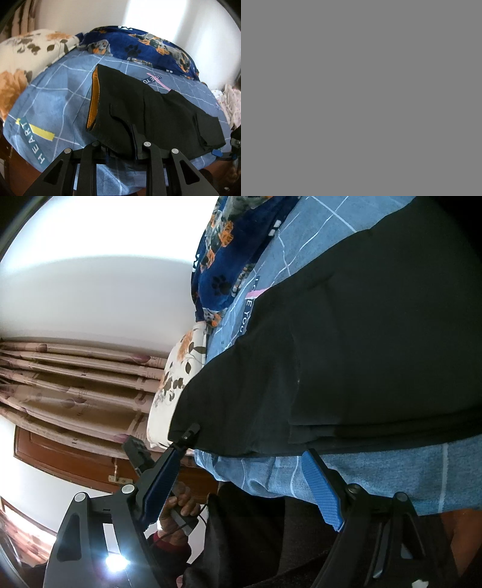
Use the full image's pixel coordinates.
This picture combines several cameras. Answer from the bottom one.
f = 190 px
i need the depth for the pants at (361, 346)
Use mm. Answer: About 103 millimeters.
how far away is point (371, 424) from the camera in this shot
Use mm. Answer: About 91 millimeters.
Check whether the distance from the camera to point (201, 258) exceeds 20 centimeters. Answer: Yep.
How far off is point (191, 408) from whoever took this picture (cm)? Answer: About 38.3 centimeters.
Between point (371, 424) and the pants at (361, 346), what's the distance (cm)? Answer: About 5.3 centimeters.
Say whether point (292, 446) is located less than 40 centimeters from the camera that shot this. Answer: Yep.
